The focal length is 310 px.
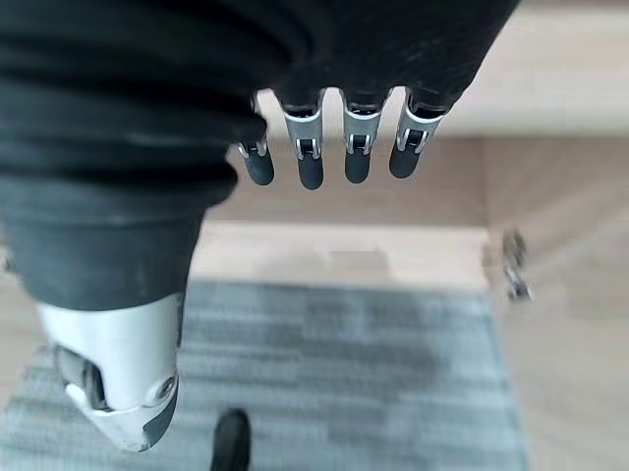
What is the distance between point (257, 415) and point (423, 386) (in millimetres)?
312

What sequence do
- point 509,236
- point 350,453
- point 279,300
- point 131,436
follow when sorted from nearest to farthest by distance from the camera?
point 131,436 → point 509,236 → point 350,453 → point 279,300

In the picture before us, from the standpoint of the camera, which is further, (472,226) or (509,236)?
(472,226)

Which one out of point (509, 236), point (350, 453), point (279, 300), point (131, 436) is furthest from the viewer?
point (279, 300)

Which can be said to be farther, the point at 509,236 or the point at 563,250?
the point at 509,236

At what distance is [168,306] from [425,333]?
605 mm

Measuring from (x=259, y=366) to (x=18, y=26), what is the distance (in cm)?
63.5

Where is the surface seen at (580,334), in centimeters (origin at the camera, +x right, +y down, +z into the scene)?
(32.8, 9.9, 35.6)

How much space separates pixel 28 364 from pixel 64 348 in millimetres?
767

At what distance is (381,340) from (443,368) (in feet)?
0.39

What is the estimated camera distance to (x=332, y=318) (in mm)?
622

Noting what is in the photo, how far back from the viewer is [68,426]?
62.5cm

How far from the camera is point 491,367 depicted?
21.89 inches

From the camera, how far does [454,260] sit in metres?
0.55

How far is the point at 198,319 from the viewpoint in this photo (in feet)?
2.17

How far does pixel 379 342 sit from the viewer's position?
1.952ft

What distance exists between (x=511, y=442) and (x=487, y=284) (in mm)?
269

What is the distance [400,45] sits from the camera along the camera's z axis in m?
0.07

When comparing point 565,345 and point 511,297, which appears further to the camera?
point 511,297

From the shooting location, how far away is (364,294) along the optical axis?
2.055 ft

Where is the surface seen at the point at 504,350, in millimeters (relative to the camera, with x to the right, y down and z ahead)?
(350, 172, 523)

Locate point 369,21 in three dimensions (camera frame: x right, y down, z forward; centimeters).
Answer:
(1.4, -4.5, 6.1)

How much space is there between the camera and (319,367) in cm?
59.7
